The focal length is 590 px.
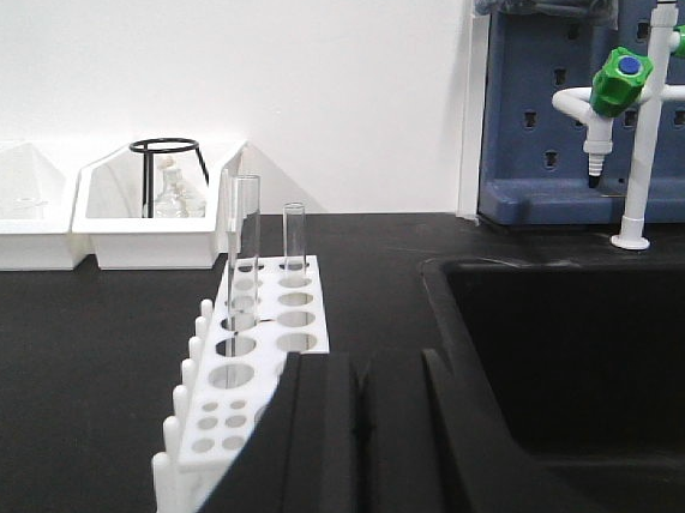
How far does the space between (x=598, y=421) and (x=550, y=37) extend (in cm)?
49.6

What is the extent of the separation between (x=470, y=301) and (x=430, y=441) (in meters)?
0.613

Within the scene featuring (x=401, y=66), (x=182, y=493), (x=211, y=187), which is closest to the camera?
(x=182, y=493)

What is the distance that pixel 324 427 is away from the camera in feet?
0.302

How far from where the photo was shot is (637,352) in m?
0.715

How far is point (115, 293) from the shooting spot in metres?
0.636

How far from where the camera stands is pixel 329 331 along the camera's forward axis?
554mm

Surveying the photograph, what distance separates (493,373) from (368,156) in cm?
35.2

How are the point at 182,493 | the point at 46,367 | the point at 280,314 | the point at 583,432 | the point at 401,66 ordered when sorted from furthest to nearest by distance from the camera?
the point at 401,66, the point at 583,432, the point at 46,367, the point at 280,314, the point at 182,493

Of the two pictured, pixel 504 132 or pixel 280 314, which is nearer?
pixel 280 314

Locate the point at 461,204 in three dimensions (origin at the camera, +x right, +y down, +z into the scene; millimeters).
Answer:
(175, -77, 870)

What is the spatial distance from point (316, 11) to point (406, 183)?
27.1 cm

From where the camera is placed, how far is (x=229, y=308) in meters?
0.364

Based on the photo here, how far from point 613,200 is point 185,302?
547 mm

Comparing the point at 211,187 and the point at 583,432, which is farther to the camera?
the point at 583,432

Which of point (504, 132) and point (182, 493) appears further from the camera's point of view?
point (504, 132)

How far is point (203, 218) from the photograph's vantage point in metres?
0.657

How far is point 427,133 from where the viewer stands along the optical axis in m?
0.849

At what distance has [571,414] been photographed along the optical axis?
2.446 ft

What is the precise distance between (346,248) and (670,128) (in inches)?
19.15

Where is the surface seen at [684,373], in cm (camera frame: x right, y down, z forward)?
(41.5, 14.2, 72.4)

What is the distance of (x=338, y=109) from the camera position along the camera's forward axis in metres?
0.838

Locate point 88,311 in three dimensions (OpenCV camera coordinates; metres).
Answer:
(-0.250, 0.054, 0.599)
